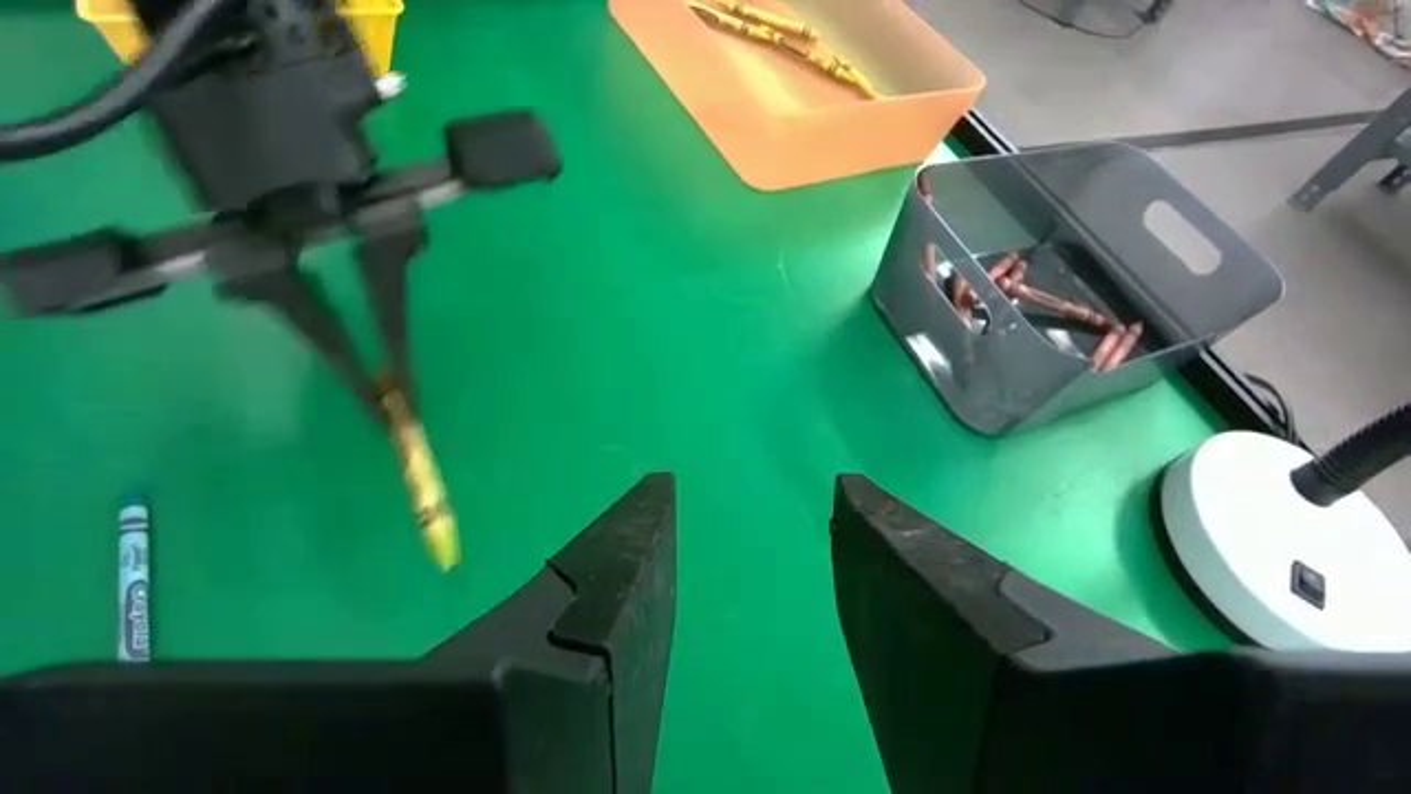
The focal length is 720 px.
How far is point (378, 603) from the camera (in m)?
0.273
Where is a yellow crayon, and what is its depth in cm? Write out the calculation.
Position in the image: (408, 437)
Opposite edges: (390, 385), (451, 567)
Apparent span = sqrt((451 - 390)**2 + (567 - 385)**2) = 192 px
True span ~ 7.5 cm
Distance from the camera = focal length * true span / apparent span = 720 * 7.5 / 192 = 28.1 cm
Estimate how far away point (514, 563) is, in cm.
29.4
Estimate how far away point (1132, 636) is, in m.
0.063
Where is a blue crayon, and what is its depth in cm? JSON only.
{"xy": [135, 517], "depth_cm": 26.9}
